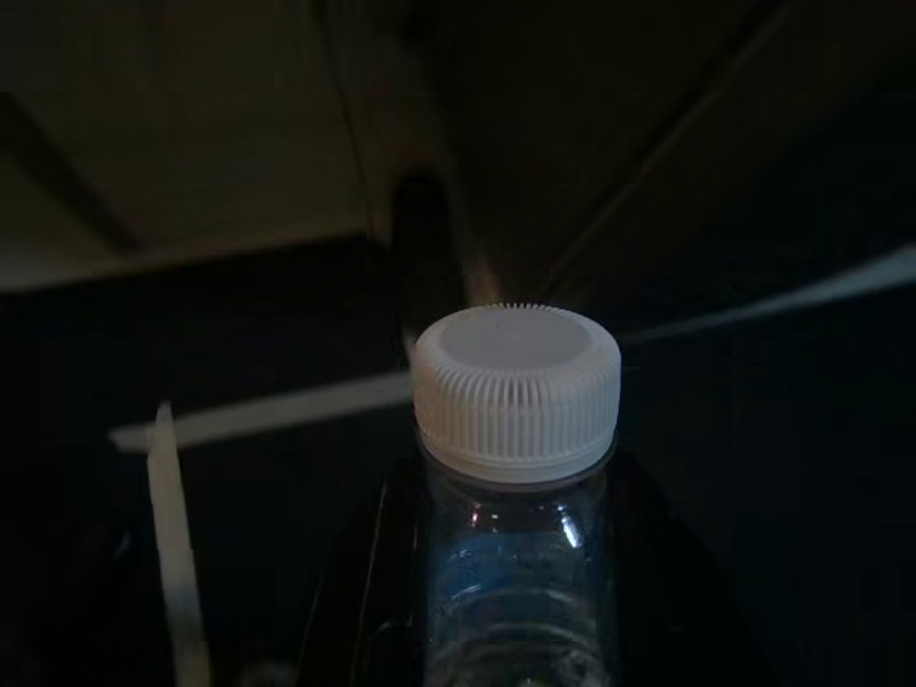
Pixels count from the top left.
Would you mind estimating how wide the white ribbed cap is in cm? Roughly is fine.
About 3 cm

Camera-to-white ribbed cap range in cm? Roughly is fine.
About 7 cm

